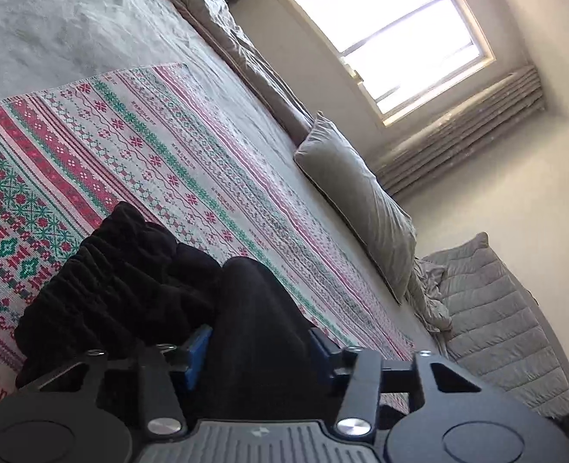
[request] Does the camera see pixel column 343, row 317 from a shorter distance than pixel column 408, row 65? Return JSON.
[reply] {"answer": true}
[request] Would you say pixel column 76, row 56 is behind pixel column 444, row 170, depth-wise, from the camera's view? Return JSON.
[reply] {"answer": false}
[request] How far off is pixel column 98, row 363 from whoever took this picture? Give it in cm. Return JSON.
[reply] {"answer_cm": 7.6}
